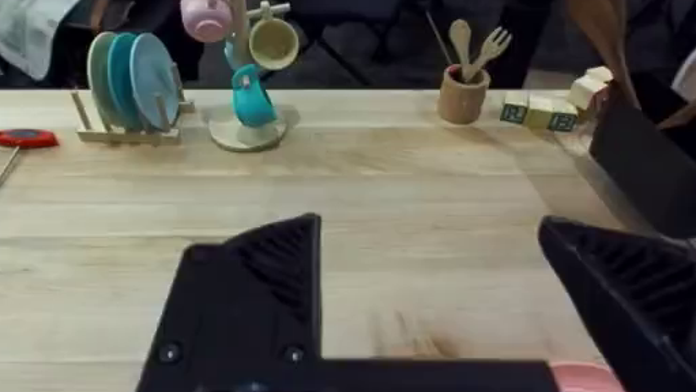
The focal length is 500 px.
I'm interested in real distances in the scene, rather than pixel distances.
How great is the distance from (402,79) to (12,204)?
6.349ft

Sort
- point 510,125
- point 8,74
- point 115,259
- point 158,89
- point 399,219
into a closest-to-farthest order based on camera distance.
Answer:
point 115,259, point 399,219, point 158,89, point 510,125, point 8,74

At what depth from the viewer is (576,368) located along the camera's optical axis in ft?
1.388

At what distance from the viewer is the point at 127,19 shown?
3.758ft

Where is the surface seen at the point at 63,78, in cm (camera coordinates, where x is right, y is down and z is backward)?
(-70.0, -28.9, -117.7)

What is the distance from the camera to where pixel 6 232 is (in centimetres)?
51.0

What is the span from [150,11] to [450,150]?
3.022 ft

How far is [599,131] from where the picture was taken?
22.16 inches

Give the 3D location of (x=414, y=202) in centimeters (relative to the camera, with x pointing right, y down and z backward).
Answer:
(7.6, 0.7, -57.0)

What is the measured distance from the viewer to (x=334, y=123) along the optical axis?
2.173 ft

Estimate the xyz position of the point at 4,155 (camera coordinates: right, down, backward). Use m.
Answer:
(-0.424, -0.049, -0.590)

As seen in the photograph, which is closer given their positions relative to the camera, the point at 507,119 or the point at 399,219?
the point at 399,219

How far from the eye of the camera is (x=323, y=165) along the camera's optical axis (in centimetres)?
60.4

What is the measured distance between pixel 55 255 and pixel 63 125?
0.221 metres

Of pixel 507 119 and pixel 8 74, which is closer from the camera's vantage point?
pixel 507 119

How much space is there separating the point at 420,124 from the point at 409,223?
0.581 feet

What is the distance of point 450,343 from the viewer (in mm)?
453

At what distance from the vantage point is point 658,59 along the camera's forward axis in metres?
2.457

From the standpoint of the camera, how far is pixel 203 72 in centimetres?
191.8

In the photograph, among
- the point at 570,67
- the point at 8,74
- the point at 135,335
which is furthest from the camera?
the point at 570,67

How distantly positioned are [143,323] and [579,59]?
8.211 ft

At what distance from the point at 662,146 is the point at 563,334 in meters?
0.196
